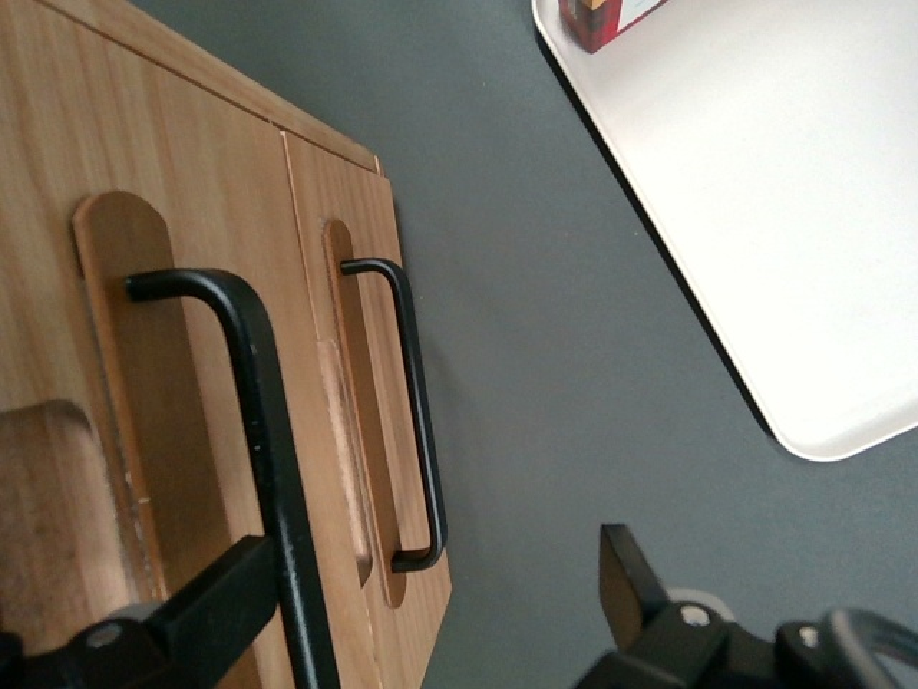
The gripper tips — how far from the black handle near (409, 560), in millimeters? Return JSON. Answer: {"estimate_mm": 158}
